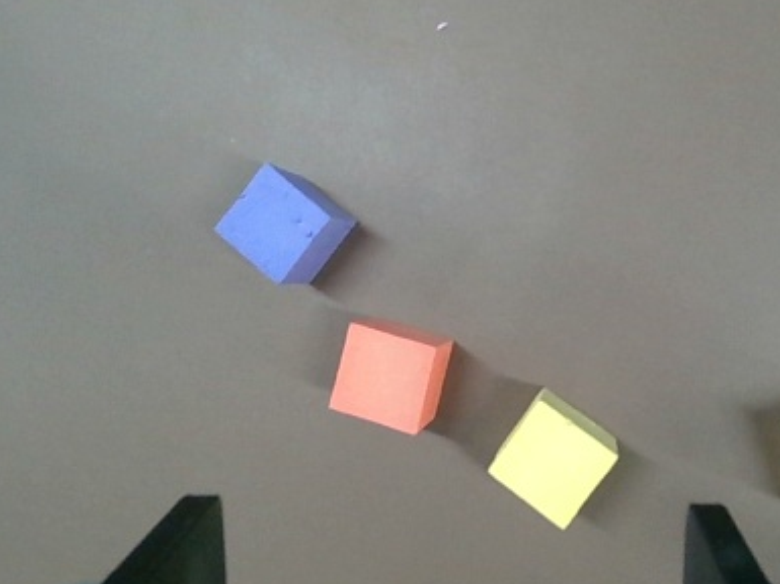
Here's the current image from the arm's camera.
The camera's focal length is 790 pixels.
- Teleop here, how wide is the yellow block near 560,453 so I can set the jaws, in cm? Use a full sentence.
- Measured across, the yellow block near 560,453 comes to 6 cm.
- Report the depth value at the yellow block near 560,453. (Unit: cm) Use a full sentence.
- In camera coordinates, the yellow block near 560,453 has a depth of 50 cm.
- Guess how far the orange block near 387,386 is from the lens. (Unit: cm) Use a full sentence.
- In camera coordinates, the orange block near 387,386 has a depth of 52 cm.
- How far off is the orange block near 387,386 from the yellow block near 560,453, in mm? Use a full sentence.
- The orange block near 387,386 lies at a distance from the yellow block near 560,453 of about 120 mm.
